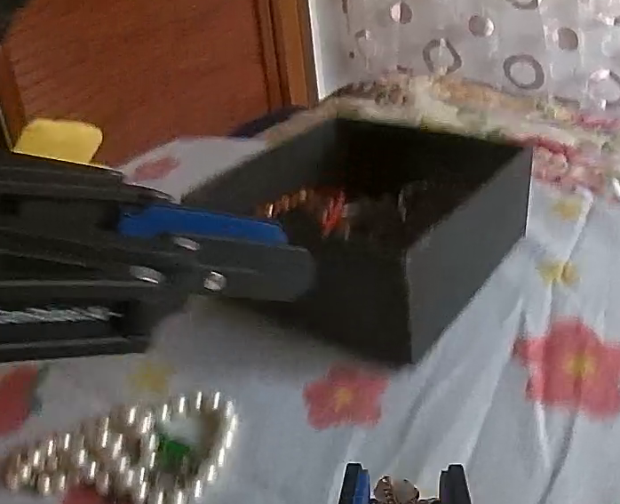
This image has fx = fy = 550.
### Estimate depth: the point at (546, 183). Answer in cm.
91.2

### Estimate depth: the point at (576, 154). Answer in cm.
102.2

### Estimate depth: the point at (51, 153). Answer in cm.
66.4

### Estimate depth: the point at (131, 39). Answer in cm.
98.4

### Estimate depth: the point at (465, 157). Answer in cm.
28.2

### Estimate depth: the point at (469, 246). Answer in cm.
22.4

